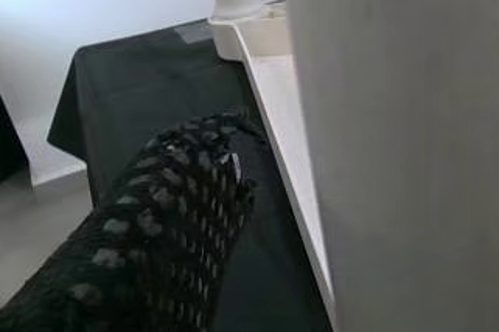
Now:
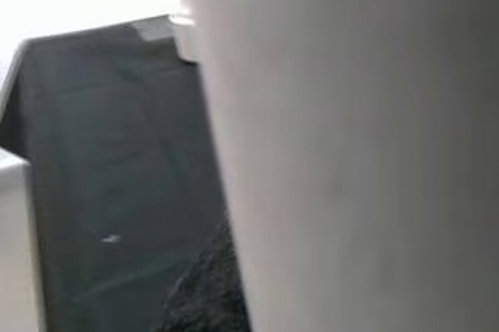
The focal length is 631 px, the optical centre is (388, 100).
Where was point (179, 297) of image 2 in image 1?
on the gripper
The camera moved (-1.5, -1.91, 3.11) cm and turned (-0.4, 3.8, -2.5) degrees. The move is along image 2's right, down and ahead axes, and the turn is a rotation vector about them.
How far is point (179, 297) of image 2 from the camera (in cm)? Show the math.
In image 1: it moves with the camera, so can't triangulate
Depth by eye ≈ 7.1 cm
